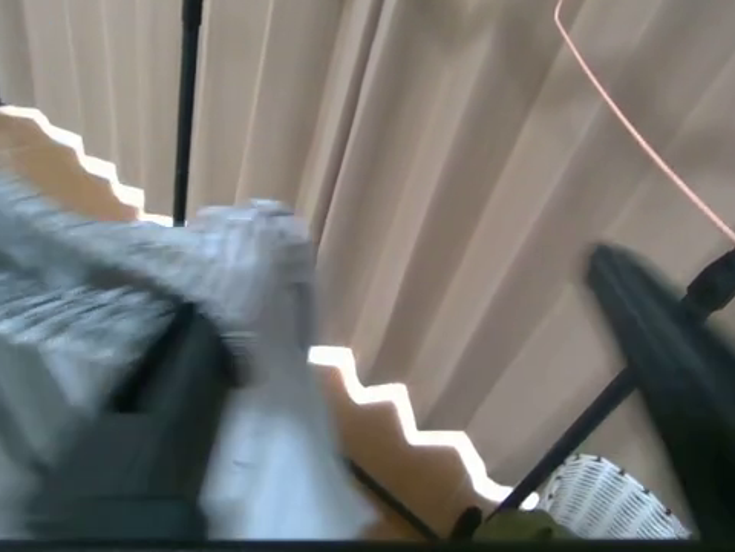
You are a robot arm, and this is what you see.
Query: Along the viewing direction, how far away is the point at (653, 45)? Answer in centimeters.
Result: 58.3
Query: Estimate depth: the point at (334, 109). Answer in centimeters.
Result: 86.7
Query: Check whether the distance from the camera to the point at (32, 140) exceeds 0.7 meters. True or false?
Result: true
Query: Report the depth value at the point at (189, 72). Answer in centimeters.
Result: 96.9
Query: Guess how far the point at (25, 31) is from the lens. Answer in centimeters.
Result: 118.6
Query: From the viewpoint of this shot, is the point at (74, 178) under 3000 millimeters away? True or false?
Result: true
